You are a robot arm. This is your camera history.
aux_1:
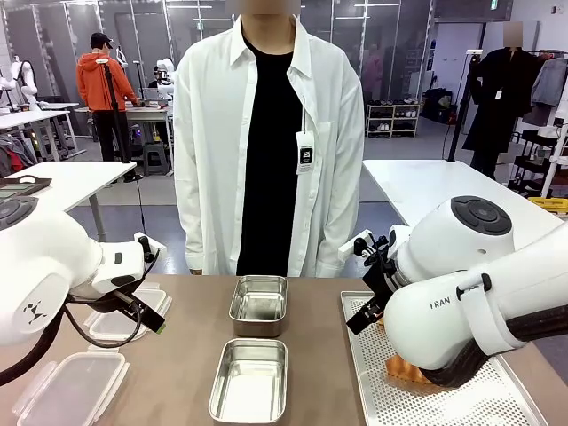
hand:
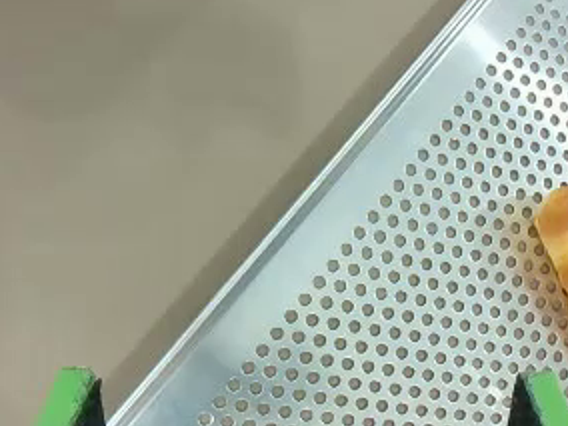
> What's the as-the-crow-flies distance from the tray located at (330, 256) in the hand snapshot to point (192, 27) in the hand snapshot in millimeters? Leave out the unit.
102
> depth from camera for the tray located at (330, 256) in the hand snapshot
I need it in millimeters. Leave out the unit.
268
